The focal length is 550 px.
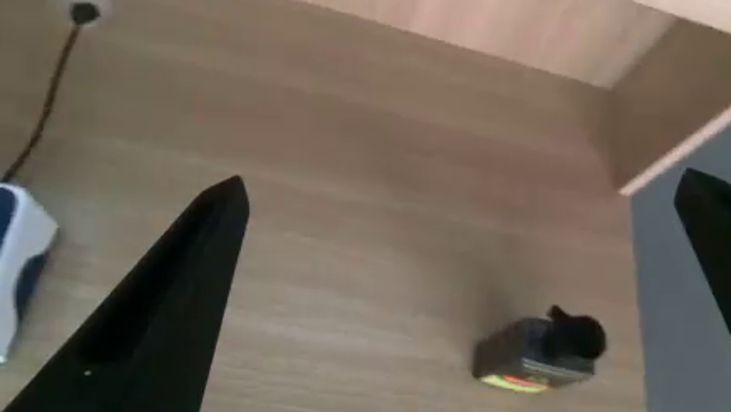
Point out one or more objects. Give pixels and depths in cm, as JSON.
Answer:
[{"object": "pump bottle", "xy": [541, 352], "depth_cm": 38.4}]

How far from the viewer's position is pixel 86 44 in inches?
19.81

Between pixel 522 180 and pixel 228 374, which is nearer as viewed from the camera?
pixel 228 374

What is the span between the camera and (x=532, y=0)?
20.27 inches

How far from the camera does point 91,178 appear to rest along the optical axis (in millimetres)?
463

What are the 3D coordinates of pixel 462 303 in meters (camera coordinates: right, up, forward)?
(0.090, -0.091, 0.496)

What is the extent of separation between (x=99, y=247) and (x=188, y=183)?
8.5 centimetres

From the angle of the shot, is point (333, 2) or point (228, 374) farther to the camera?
point (333, 2)

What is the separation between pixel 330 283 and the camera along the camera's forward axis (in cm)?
47.5

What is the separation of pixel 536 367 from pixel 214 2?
445mm

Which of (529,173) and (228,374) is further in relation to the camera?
(529,173)

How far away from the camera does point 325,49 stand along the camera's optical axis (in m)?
0.555

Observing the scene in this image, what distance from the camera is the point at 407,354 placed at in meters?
0.469

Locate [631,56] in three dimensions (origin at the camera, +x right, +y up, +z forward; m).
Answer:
(0.284, 0.160, 0.559)

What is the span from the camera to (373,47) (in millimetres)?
570

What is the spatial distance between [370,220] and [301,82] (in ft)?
0.497

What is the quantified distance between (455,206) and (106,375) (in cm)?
47.2

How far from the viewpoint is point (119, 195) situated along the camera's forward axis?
0.463m
